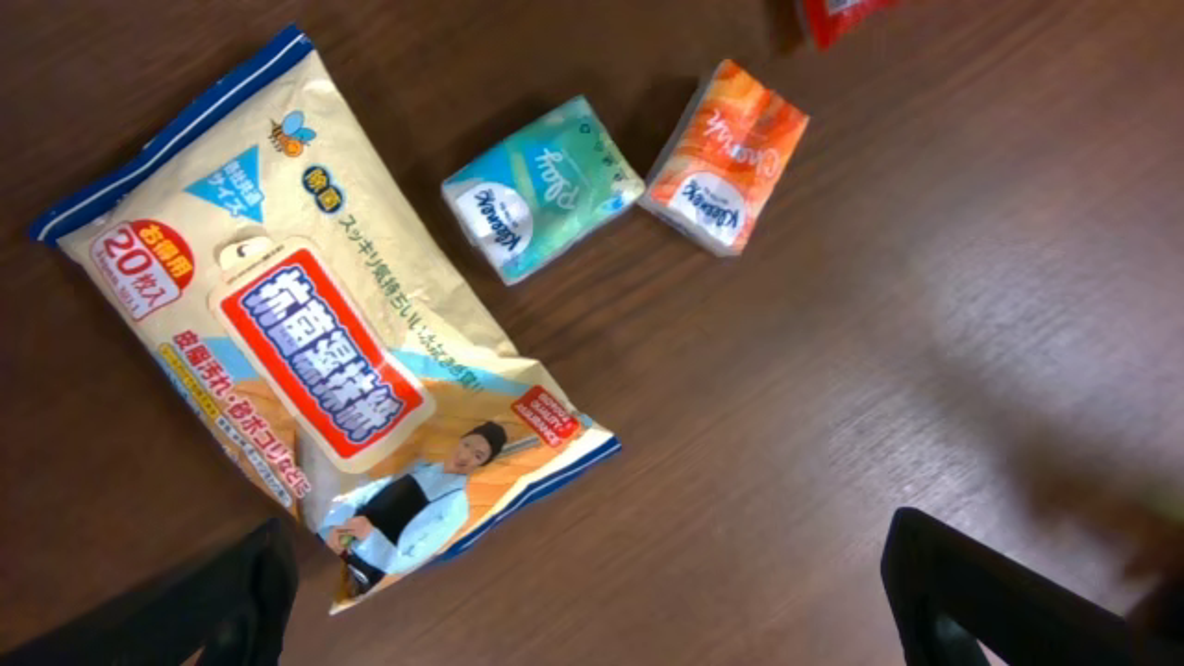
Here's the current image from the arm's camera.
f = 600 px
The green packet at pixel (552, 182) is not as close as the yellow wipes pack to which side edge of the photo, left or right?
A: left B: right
A
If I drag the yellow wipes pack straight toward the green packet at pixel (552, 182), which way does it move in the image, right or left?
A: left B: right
B
